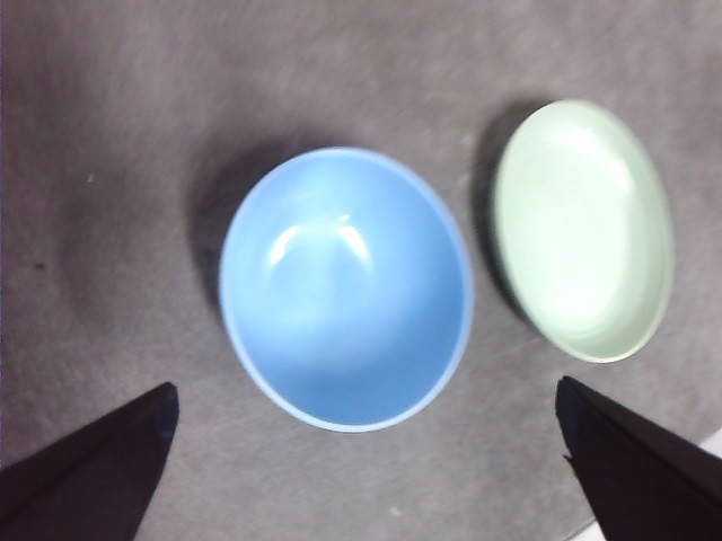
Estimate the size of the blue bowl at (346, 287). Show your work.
Actual size ≈ 13.8 cm
Edge pixels: (283, 163), (409, 415)
Apparent size = sqrt((409 - 283)^2 + (415 - 163)^2) = 282 px
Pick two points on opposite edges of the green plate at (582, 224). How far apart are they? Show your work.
Actual size ≈ 19.9 cm
Edge pixels: (557, 101), (609, 361)
Apparent size = sqrt((609 - 557)^2 + (361 - 101)^2) = 265 px
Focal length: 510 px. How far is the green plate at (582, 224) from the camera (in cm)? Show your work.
Depth = focal length * actual size / apparent size = 510 * 19.9 / 265 = 38.3 cm
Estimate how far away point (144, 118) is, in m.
0.26
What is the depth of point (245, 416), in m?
0.27
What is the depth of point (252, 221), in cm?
24.6
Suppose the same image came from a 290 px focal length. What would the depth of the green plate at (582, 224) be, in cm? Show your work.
Depth = focal length * actual size / apparent size = 290 * 19.9 / 265 = 21.8 cm
